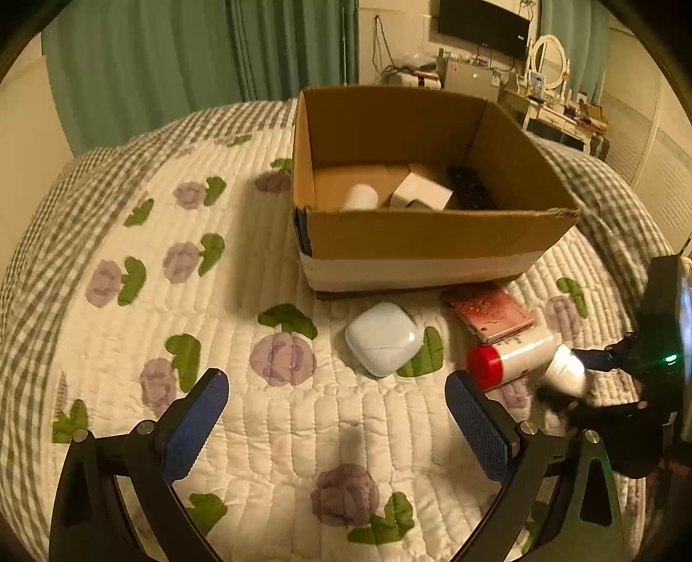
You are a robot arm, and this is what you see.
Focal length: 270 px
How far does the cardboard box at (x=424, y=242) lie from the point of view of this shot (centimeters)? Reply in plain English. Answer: The cardboard box at (x=424, y=242) has a depth from the camera of 15.3 cm.
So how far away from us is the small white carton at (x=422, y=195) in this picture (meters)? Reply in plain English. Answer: In this image, the depth of the small white carton at (x=422, y=195) is roughly 0.241 m.
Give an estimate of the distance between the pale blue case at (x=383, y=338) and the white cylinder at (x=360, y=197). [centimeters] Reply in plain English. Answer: The estimated distance from the white cylinder at (x=360, y=197) to the pale blue case at (x=383, y=338) is 13.1 cm.
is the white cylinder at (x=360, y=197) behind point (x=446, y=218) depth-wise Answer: yes
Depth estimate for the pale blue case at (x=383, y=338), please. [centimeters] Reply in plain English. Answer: In this image, the depth of the pale blue case at (x=383, y=338) is roughly 18.4 cm.
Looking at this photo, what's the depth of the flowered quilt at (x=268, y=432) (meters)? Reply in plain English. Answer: The estimated depth of the flowered quilt at (x=268, y=432) from the camera is 0.154 m.
